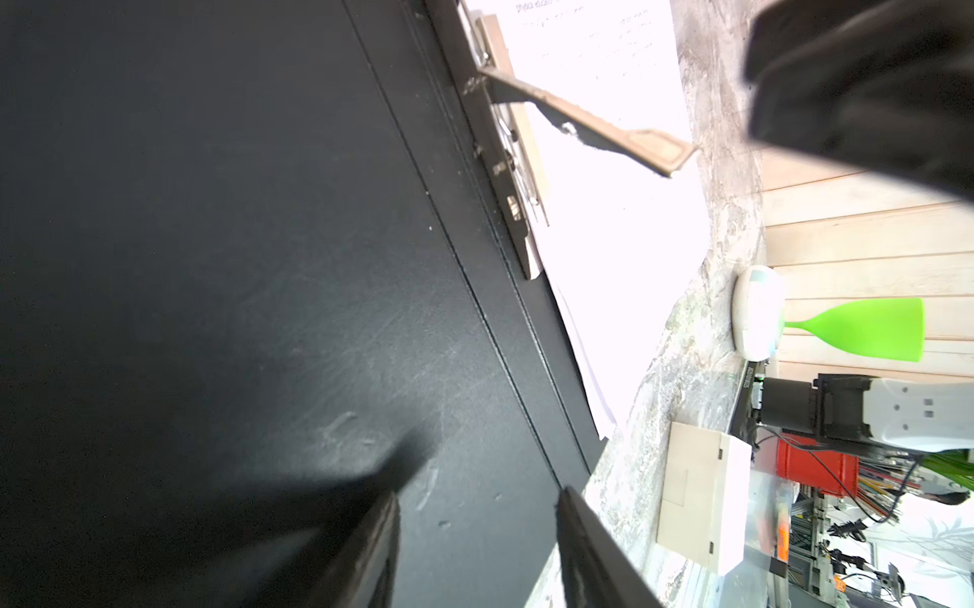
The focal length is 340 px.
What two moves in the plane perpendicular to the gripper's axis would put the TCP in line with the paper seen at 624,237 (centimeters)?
8.6 centimeters to the right, 3.7 centimeters up
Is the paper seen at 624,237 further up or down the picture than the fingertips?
up
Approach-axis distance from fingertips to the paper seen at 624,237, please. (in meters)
0.129 meters
